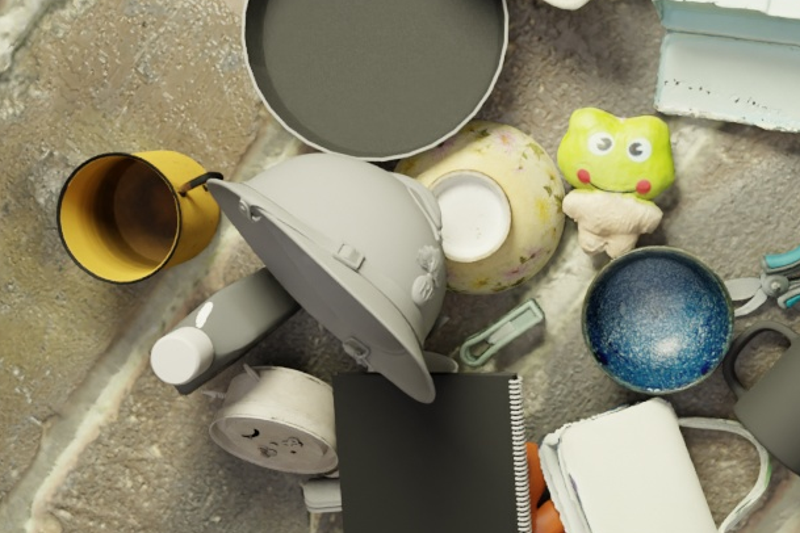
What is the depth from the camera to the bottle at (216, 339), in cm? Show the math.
Edges: (161, 380), (279, 282)
True size across the line of sight ≈ 11.7 cm
Size in the image = sqrt((279 - 161)^2 + (380 - 282)^2) = 153 px
Focal length ≈ 1210 px
Depth = focal length * true size / size in the image = 1210 * 11.7 / 153 = 92.5 cm
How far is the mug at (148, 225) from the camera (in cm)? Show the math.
Edges: (57, 217), (220, 217)
True size across the line of sight ≈ 13.0 cm
Size in the image = 220 - 57 = 163 px
Depth = focal length * true size / size in the image = 1210 * 13.0 / 163 = 96.5 cm
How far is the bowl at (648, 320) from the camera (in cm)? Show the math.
Edges: (581, 320), (734, 320)
True size across the line of sight ≈ 11.8 cm
Size in the image = 734 - 581 = 153 px
Depth = focal length * true size / size in the image = 1210 * 11.8 / 153 = 93.3 cm
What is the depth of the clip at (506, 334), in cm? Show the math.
Edges: (461, 364), (543, 310)
True size across the line of sight ≈ 7.9 cm
Size in the image = sqrt((543 - 461)^2 + (364 - 310)^2) = 98 px
Depth = focal length * true size / size in the image = 1210 * 7.9 / 98 = 97.5 cm
